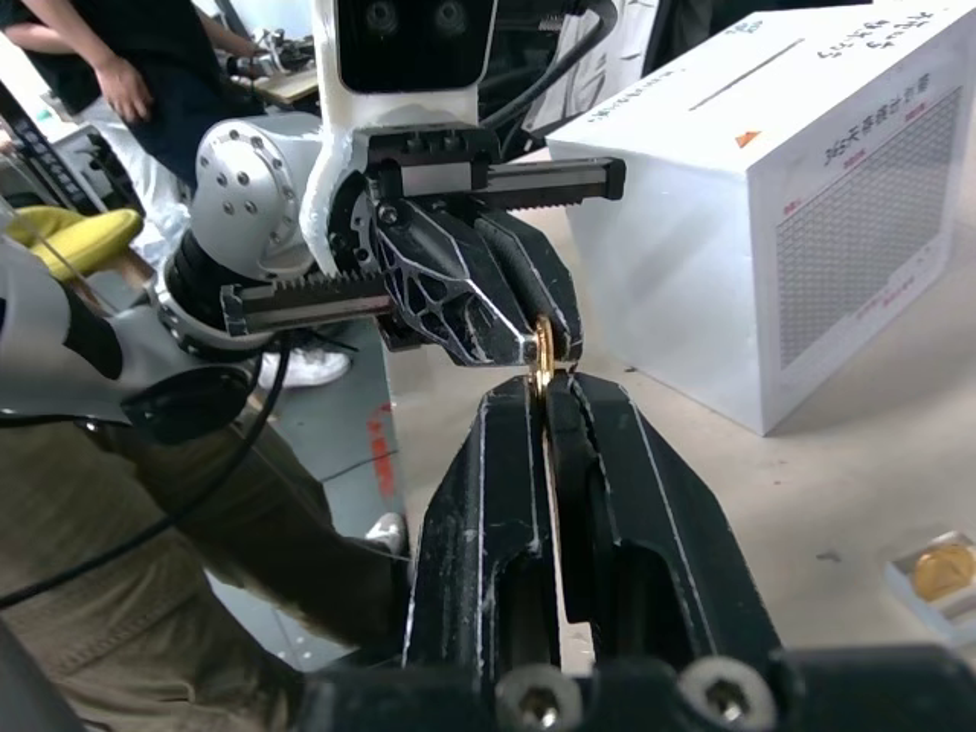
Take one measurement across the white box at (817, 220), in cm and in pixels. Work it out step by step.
Real size ≈ 19.8 cm
Edge pixels: (710, 39), (880, 327)
Size in the image = √((880 − 710)² + (327 − 39)²) = 334 px
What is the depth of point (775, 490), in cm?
27.6
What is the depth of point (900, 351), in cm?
31.4
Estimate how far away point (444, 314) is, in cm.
14.5
